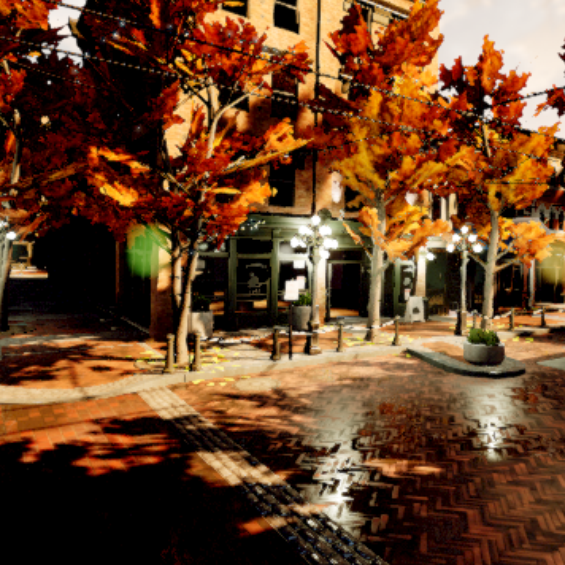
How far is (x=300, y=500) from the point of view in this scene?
6.16 m

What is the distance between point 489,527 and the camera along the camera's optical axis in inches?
212

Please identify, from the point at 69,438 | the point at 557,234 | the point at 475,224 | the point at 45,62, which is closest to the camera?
the point at 69,438

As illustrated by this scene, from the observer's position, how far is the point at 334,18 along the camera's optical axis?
17.6 m

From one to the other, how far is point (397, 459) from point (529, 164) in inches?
514

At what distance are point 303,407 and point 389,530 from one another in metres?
4.34

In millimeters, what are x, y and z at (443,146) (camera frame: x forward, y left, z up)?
(14665, -4929, 4137)

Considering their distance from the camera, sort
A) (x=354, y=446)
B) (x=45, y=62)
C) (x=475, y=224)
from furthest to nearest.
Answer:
1. (x=45, y=62)
2. (x=475, y=224)
3. (x=354, y=446)

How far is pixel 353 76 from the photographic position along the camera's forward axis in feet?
55.1

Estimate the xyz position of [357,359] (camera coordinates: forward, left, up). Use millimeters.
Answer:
(13706, -2114, -2061)

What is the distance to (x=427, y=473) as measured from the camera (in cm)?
673

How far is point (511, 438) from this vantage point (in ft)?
25.7

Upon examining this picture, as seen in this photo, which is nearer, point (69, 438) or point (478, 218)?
point (69, 438)

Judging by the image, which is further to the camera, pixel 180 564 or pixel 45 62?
pixel 45 62

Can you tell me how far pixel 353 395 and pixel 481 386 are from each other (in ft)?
9.91

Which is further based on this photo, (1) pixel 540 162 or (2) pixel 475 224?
(2) pixel 475 224

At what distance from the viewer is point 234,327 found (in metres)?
17.0

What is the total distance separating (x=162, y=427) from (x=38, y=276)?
3992 cm

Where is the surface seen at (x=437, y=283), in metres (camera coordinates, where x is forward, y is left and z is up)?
(21.54, -6.87, -0.02)

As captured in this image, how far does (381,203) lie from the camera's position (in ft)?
49.6

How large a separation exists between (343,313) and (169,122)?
12443mm

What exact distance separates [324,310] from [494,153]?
825 centimetres

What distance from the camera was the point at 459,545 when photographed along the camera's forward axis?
510 centimetres
